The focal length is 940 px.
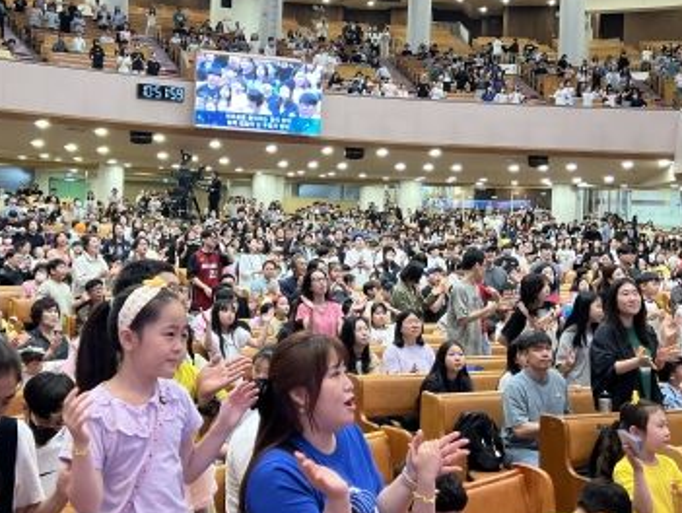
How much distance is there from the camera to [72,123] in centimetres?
2444

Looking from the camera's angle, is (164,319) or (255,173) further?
(255,173)

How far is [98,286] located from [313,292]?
1.75 meters

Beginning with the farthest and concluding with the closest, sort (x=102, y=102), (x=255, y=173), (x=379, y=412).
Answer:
1. (x=255, y=173)
2. (x=102, y=102)
3. (x=379, y=412)

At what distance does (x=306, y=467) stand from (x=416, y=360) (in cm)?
608

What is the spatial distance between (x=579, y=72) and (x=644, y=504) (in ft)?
84.8

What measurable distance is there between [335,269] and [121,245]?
6740mm

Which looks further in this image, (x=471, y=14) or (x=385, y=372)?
(x=471, y=14)

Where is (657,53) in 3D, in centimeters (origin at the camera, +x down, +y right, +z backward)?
(-695, 1082, -3192)

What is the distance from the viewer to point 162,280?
2.88 m

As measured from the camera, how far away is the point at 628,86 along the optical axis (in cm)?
2758

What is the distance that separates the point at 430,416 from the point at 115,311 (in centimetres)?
408

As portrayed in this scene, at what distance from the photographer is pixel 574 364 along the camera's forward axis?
678 centimetres

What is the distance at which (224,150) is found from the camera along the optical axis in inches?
1113

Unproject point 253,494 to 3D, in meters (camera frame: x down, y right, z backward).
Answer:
(0.53, -0.20, -2.12)

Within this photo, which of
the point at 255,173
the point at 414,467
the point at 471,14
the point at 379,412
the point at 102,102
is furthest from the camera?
the point at 471,14

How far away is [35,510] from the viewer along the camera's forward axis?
2.73 metres

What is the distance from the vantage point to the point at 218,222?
22166 millimetres

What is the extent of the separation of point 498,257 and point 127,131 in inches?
526

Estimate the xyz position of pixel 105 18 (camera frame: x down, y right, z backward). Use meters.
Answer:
(-6.98, -6.89, -27.13)

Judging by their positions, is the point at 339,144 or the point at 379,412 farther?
the point at 339,144

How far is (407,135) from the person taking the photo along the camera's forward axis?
1043 inches

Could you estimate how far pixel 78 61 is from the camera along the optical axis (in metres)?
24.0
